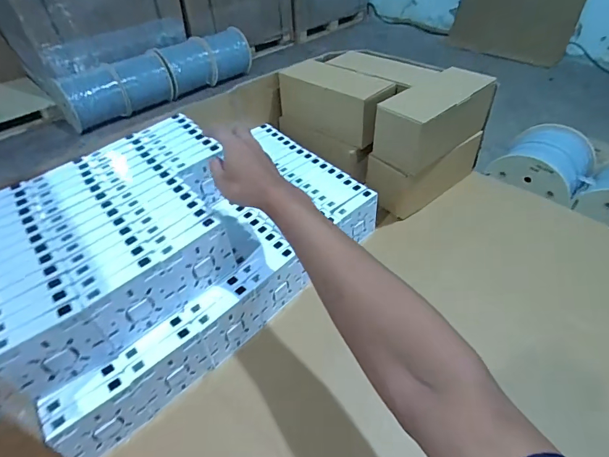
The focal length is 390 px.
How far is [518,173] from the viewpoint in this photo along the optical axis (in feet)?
5.292

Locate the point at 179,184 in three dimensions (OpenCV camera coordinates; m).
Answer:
(-0.173, -0.061, 0.535)

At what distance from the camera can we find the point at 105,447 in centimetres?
44.4

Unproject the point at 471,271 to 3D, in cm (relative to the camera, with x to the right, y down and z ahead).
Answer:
(27.7, 7.1, 64.2)

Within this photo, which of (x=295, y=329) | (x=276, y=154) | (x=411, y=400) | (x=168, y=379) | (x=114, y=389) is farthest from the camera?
(x=276, y=154)

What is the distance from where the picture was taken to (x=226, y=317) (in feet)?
1.611

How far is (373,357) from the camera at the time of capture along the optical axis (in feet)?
1.037

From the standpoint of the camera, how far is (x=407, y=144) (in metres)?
0.627

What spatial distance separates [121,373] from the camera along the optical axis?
16.83 inches

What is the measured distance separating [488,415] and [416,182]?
496 mm

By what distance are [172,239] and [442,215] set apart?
47.0 centimetres

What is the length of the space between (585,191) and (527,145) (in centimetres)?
30.9

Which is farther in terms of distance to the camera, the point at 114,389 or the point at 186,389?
the point at 186,389

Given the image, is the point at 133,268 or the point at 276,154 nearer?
the point at 133,268

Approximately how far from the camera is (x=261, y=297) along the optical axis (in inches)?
20.90

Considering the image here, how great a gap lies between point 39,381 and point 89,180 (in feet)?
0.895

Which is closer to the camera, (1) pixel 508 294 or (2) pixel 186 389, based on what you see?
(2) pixel 186 389

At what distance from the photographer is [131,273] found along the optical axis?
0.417m

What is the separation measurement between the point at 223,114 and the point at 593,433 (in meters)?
0.747

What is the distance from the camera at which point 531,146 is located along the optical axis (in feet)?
5.399

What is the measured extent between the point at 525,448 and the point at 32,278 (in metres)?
0.466

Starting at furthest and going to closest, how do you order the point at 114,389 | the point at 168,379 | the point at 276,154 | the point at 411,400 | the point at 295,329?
the point at 276,154, the point at 295,329, the point at 168,379, the point at 114,389, the point at 411,400

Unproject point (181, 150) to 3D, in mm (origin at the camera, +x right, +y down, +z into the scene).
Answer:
(-189, -121, 598)
